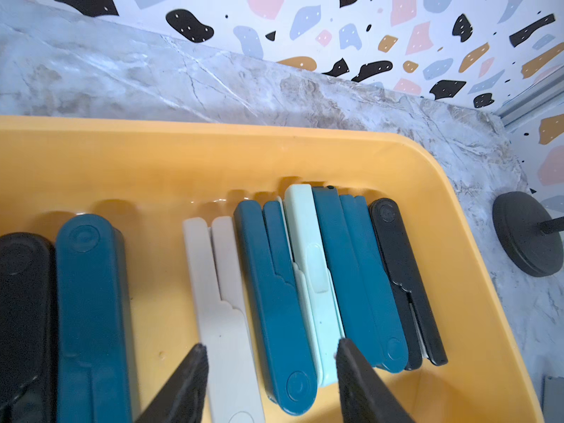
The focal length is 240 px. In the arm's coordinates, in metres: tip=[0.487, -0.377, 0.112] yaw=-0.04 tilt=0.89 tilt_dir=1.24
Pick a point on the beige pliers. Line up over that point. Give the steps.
Beige pliers: at (222, 311)
Going straight down, the gripper lands at: (237, 342)
Error right in the picture ≈ -0.010 m
Error up in the picture ≈ 0.017 m
Picture right, in the arm's axes = (cos(yaw), sin(yaw)) = (cos(-0.04), sin(-0.04)) = (0.999, -0.040)
Picture up, in the arm's axes = (-sin(yaw), cos(yaw)) = (0.040, 0.999)
Move = error right × picture right + error up × picture up = -0.010 × (0.999, -0.040) + 0.017 × (0.040, 0.999) = (-0.009, 0.017) m
New position = tip + move = (0.487, -0.377) + (-0.009, 0.017) = (0.478, -0.360) m
Distance to move = √((-0.009)² + 0.017²) = 0.019 m
Lined up to begin with (within 0.02 m)? 0.019 < 0.02, so yes
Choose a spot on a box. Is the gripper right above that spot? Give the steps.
Box: at (153, 126)
Going straight down, the gripper lands at: (237, 342)
Error right in the picture ≈ -0.059 m
Error up in the picture ≈ 0.104 m
Picture right, in the arm's axes = (cos(yaw), sin(yaw)) = (cos(-0.04), sin(-0.04)) = (0.999, -0.040)
Picture up, in the arm's axes = (-sin(yaw), cos(yaw)) = (0.040, 0.999)
Move = error right × picture right + error up × picture up = -0.059 × (0.999, -0.040) + 0.104 × (0.040, 0.999) = (-0.055, 0.106) m
New position = tip + move = (0.487, -0.377) + (-0.055, 0.106) = (0.432, -0.271) m
Distance to move = √((-0.055)² + 0.106²) = 0.119 m
Lined up (within 0.02 m)? 0.119 ≥ 0.02, so no
